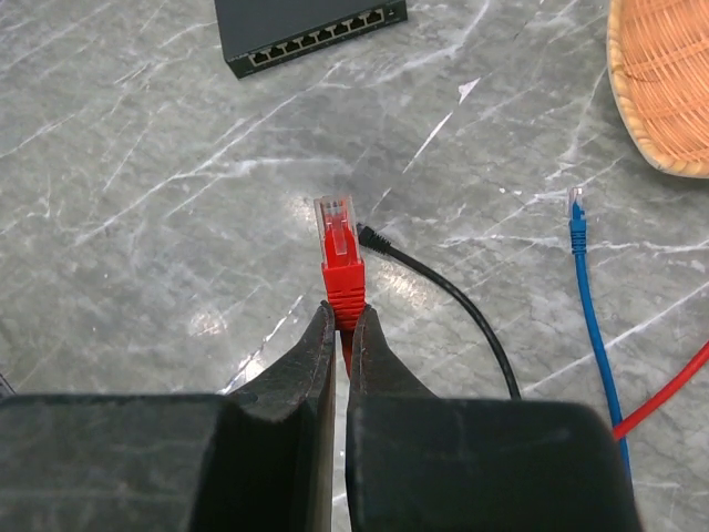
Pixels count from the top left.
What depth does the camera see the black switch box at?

35.7 cm.

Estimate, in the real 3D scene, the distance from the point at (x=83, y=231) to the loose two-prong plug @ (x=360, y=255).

Loose two-prong plug not visible.

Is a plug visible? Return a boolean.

True

